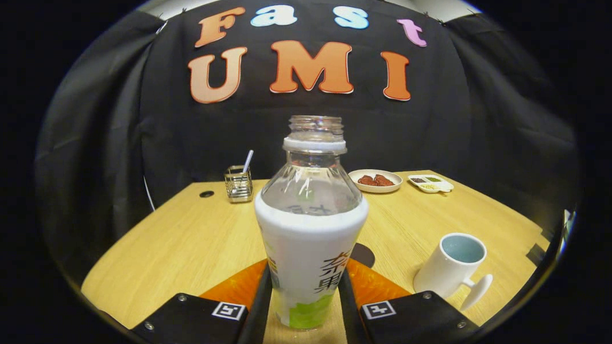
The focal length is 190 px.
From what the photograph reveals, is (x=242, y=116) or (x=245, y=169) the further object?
(x=242, y=116)

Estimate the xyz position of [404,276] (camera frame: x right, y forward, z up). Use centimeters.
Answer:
(15.7, 22.5, -18.7)

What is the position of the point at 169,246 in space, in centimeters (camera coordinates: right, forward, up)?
(-28.4, 28.3, -17.1)

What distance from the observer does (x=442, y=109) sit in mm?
778

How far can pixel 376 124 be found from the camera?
2.552ft

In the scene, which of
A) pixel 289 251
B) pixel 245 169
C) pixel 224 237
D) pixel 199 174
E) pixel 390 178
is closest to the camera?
pixel 289 251

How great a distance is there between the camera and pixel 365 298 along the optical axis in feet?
0.253

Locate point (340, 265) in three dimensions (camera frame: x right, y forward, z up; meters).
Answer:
(0.020, 0.094, -0.061)

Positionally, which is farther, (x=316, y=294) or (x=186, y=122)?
(x=186, y=122)

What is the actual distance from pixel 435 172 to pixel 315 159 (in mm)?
994

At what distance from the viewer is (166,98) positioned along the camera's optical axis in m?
0.653

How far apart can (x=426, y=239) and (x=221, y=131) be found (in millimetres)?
825

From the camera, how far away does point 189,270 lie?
0.230 meters

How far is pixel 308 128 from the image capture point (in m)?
0.089

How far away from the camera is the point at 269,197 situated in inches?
3.50

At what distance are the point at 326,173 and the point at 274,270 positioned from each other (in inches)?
3.02

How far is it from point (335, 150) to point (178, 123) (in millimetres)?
897

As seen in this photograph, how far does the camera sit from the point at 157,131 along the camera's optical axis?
0.681 m

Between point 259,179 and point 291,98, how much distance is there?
0.413 m

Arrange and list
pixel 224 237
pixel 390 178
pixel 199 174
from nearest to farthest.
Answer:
pixel 224 237 < pixel 390 178 < pixel 199 174

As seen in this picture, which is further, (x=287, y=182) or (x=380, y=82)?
(x=380, y=82)

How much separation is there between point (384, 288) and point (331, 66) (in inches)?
33.71

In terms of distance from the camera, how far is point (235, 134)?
2.434ft
